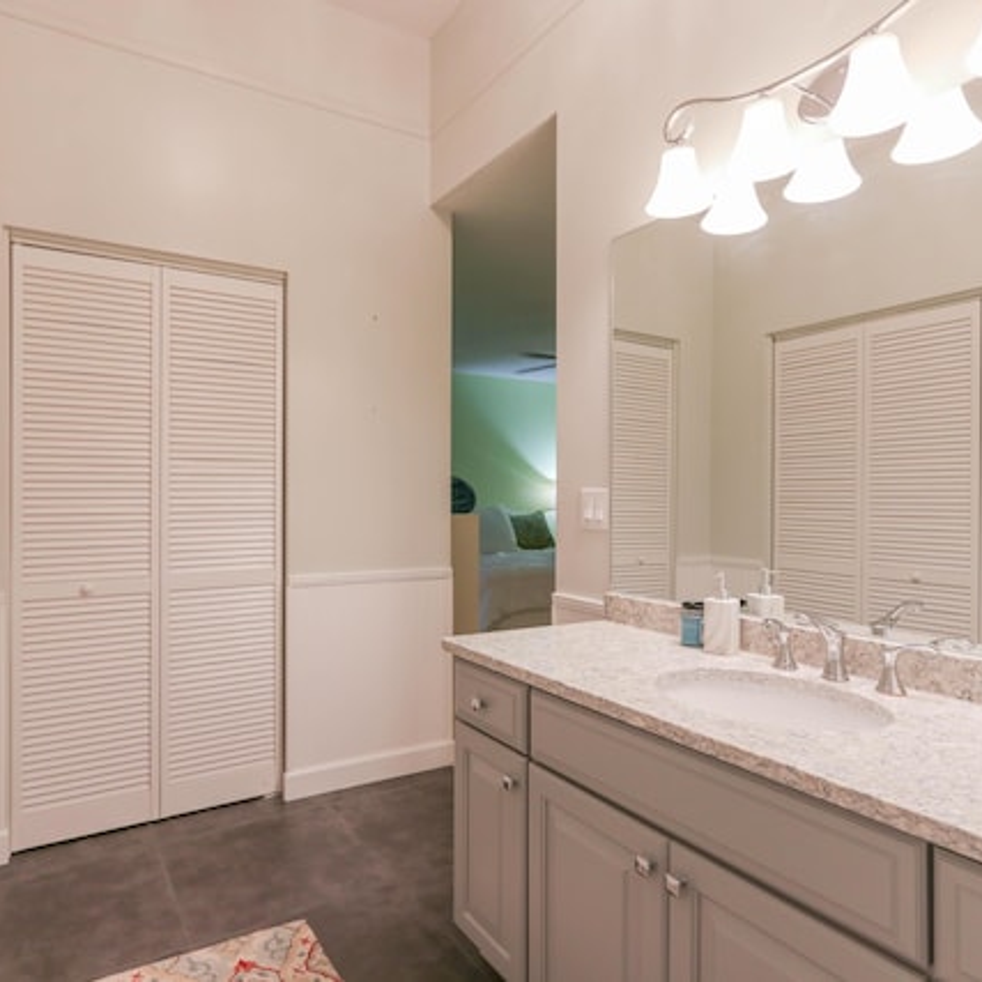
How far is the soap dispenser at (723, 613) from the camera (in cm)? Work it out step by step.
Opposite edges: (723, 571), (720, 655)
Actual size ≈ 20.7 cm
Size in the image = √((723 - 720)² + (655 - 571)²) = 84 px
Focal length ≈ 690 px
Depth = focal length · actual size / size in the image = 690 · 20.7 / 84 = 170.0 cm
